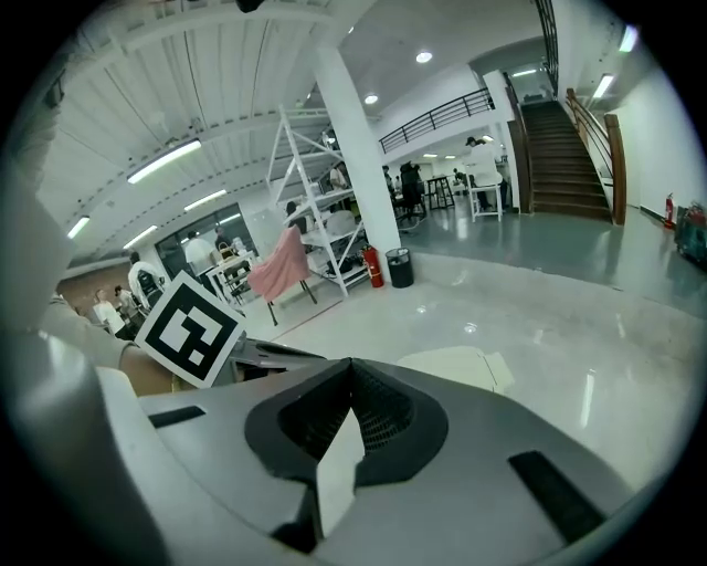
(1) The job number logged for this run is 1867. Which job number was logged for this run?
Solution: 1867
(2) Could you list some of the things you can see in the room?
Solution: Stairs, fire extinguishers, white shelving, a pillar, tables and people
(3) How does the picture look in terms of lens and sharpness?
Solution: It is a wide fisheye view with dark corners, and the distant parts look rather soft.
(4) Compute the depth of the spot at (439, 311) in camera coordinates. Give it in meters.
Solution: Its depth is about 1.11 m.
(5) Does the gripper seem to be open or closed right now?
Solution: Hard to tell from this view
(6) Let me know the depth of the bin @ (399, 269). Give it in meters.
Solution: 1.49 m from the camera.
